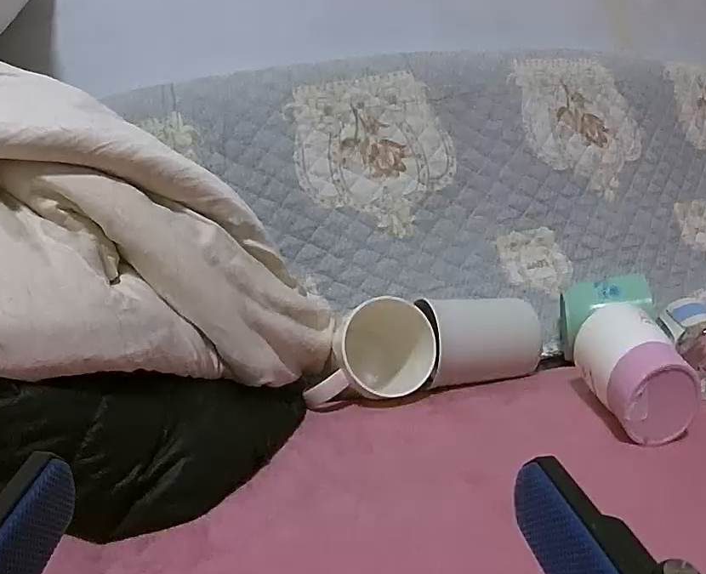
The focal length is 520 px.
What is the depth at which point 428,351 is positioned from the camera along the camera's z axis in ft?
1.415

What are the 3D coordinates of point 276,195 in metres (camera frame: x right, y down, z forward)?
(-0.085, -0.104, 0.584)

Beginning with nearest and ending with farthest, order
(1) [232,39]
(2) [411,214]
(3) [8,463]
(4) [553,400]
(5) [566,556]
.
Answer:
1. (5) [566,556]
2. (3) [8,463]
3. (4) [553,400]
4. (2) [411,214]
5. (1) [232,39]

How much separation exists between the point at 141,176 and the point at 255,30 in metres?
0.423

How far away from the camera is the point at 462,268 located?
0.590 m

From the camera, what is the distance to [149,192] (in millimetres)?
341

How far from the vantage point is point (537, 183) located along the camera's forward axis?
2.016ft

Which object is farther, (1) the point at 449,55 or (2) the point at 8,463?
(1) the point at 449,55

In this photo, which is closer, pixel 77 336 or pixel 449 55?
pixel 77 336

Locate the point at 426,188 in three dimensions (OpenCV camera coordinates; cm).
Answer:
(8.7, -11.5, 60.3)

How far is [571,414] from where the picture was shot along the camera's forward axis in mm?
375

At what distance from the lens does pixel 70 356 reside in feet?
0.801

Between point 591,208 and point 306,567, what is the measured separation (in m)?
0.562

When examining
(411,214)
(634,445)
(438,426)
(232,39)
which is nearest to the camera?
(634,445)

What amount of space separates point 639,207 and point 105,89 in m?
0.740

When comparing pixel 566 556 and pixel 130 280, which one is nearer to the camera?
pixel 566 556

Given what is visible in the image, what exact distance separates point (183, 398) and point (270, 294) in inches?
4.20

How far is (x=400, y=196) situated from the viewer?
599mm

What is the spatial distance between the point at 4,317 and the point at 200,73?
1.713ft

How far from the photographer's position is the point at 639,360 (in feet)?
1.039

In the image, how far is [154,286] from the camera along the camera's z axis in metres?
0.324

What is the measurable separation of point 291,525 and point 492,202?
1.509 feet

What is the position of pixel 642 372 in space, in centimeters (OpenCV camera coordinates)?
(19.3, 5.4, 30.5)
